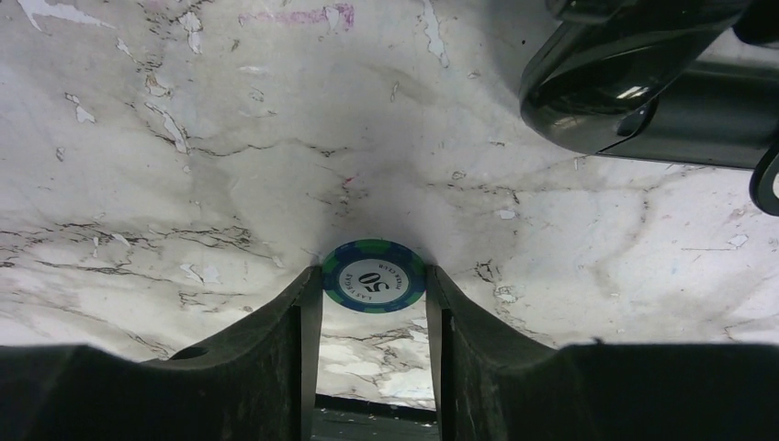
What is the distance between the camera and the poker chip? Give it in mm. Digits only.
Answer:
143
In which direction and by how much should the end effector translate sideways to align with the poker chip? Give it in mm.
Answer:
left: 2
